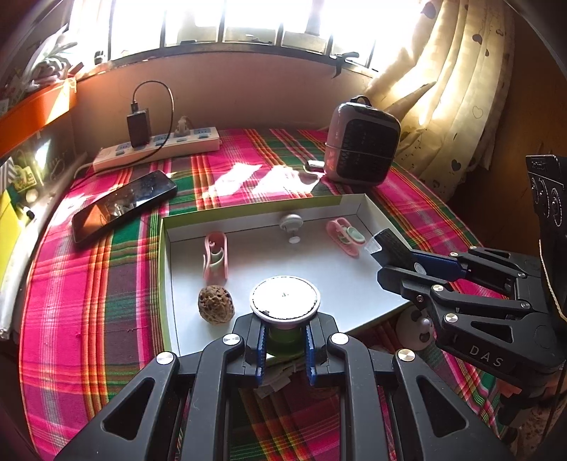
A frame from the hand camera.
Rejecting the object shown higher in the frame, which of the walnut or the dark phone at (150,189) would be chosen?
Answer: The walnut.
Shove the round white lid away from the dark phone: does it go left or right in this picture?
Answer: Right.
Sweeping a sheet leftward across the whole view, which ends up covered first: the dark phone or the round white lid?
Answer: The round white lid.
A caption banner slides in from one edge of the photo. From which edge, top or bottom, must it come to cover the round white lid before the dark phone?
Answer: Bottom.
